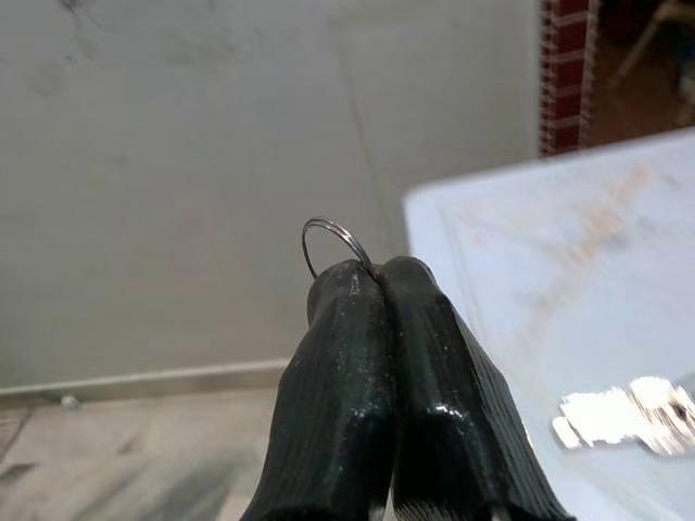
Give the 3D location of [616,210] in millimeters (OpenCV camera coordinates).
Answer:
(186, -34, 301)

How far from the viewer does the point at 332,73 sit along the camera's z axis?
731 mm

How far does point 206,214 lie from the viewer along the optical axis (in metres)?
0.884

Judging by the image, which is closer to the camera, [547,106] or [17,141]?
[547,106]

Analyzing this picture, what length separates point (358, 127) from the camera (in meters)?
0.780

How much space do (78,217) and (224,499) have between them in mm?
665

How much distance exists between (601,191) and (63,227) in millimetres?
999

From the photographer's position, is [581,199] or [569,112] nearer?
[581,199]

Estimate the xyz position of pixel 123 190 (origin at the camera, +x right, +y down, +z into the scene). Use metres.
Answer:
(-0.449, -0.138, 0.877)

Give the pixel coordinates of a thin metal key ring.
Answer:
(329, 232)

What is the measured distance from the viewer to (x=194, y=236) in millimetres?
910

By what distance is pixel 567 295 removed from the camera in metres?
0.254

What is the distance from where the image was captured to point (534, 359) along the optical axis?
217mm

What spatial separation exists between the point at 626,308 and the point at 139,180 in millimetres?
860

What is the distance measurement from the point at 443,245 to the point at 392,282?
231 millimetres

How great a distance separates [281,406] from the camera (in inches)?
2.40

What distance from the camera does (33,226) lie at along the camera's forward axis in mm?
934

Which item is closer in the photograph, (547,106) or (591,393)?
(591,393)
